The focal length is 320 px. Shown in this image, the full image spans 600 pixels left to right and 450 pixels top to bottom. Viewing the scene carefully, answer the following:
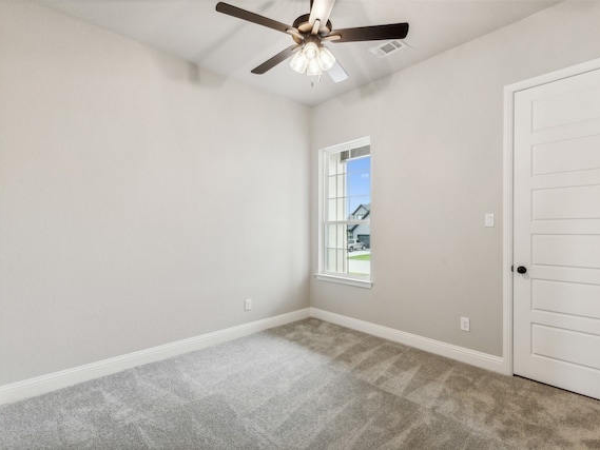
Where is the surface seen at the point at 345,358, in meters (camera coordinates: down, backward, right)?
(1.22, -2.91, 0.41)

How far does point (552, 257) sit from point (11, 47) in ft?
13.8

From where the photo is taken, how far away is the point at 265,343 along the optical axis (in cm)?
334

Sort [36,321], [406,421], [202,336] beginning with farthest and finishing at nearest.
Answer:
1. [202,336]
2. [36,321]
3. [406,421]

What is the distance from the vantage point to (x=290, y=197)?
4.07 meters

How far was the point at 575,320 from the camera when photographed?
7.43ft

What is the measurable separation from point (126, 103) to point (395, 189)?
8.65 ft

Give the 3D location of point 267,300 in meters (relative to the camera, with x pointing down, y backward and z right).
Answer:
(0.89, -3.80, -0.38)

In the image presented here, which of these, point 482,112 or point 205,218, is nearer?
point 482,112

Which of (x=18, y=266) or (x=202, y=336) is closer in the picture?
(x=18, y=266)

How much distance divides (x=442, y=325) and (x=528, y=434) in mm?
1149

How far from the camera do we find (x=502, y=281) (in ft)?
8.51

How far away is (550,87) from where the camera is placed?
2.36 meters

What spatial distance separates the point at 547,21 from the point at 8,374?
183 inches

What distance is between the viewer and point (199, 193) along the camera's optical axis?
129 inches

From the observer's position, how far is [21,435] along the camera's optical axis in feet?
6.42

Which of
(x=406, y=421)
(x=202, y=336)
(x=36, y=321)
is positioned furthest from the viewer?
(x=202, y=336)

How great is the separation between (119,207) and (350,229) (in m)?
2.51

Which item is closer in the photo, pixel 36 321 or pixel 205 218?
pixel 36 321

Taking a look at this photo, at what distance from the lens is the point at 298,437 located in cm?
188

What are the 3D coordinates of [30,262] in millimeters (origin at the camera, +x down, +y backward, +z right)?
(274, -2390, -1947)

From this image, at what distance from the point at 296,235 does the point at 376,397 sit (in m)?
2.24

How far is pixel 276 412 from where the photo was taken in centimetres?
213
